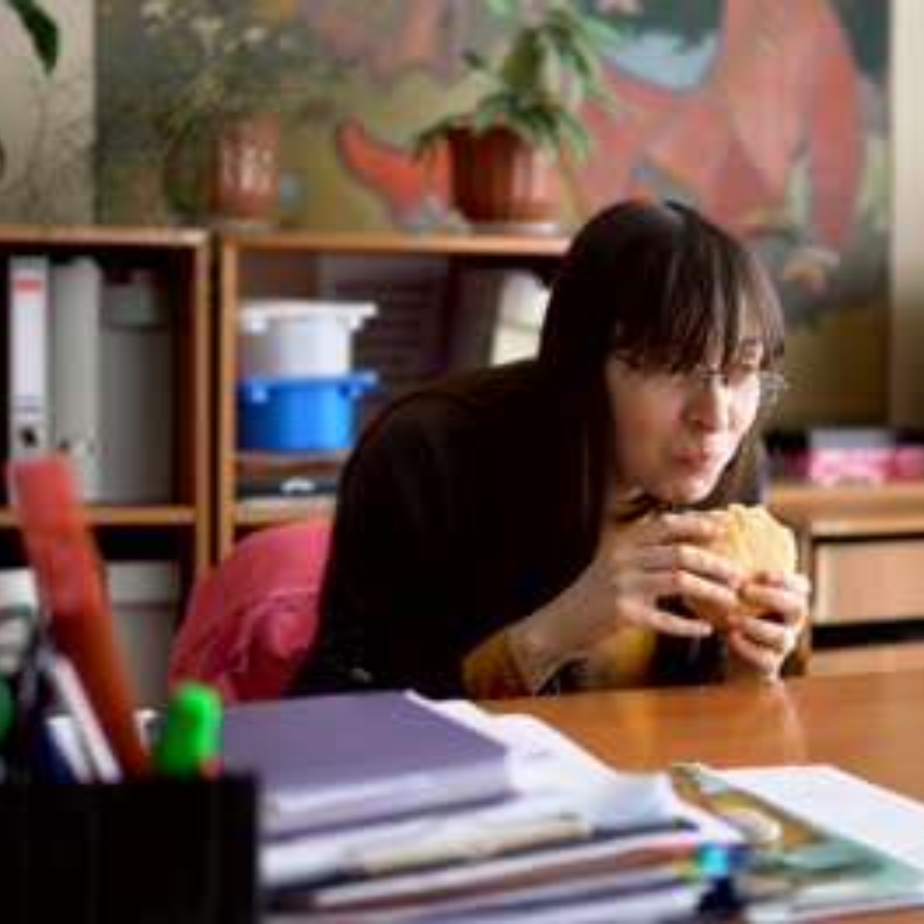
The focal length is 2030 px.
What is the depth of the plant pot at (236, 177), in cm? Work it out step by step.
Edge pixels: (246, 116), (246, 226)
Actual size across the view ≈ 17.2 cm
Size in the image = 226 - 116 = 110 px
Depth = focal length × actual size / size in the image = 2030 × 17.2 / 110 = 317.4 cm
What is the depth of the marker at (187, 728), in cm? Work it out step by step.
Edge pixels: (196, 680), (180, 775)
Actual size across the view ≈ 4.1 cm
Size in the image = √((196 - 180)² + (775 - 680)²) = 96 px
Depth = focal length × actual size / size in the image = 2030 × 4.1 / 96 = 86.7 cm
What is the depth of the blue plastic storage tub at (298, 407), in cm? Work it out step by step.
Edge pixels: (236, 390), (378, 382)
Actual size across the view ≈ 21.9 cm
Size in the image = √((378 - 236)² + (390 - 382)²) = 142 px
Depth = focal length × actual size / size in the image = 2030 × 21.9 / 142 = 313.1 cm
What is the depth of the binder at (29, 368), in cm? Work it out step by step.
Edge pixels: (29, 256), (29, 454)
Actual size across the view ≈ 28.9 cm
Size in the image = 454 - 256 = 198 px
Depth = focal length × actual size / size in the image = 2030 × 28.9 / 198 = 296.3 cm
